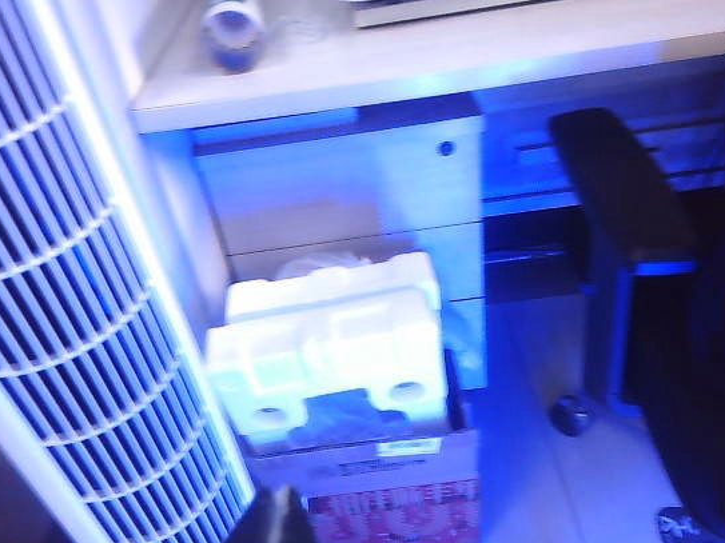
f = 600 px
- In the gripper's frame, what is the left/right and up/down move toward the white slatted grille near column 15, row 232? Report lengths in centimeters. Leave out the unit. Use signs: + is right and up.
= -16.9, -6.9
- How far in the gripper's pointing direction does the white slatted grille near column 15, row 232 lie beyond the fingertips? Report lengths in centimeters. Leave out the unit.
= 23.0
